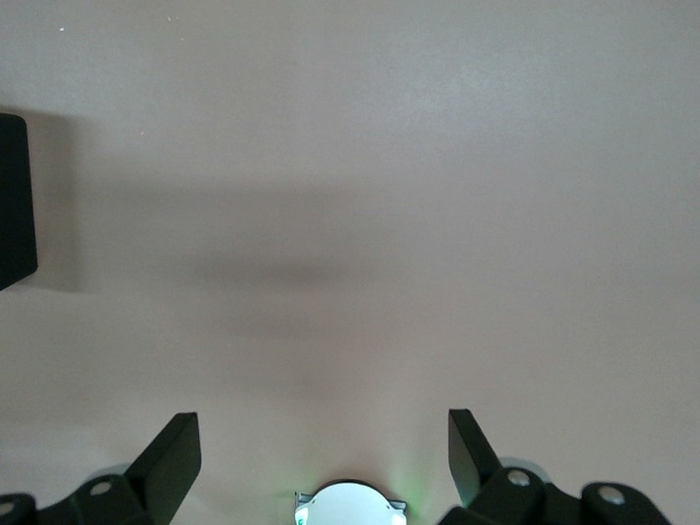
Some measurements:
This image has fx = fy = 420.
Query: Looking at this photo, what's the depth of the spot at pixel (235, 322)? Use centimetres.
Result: 62.9 centimetres
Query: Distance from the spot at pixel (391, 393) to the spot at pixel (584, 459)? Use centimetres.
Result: 32.6 centimetres
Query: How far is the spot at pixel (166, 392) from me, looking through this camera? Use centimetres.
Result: 67.3 centimetres
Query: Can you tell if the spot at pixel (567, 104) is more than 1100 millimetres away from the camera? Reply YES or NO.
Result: NO
